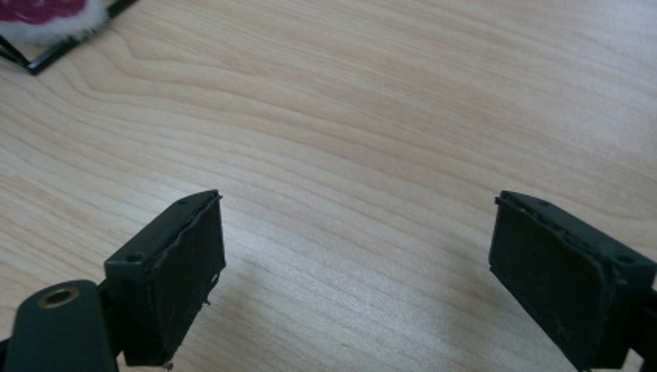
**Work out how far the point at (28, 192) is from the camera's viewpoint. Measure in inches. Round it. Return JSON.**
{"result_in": 5}

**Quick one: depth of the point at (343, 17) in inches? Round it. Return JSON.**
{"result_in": 7}

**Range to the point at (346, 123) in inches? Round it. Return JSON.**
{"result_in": 5}

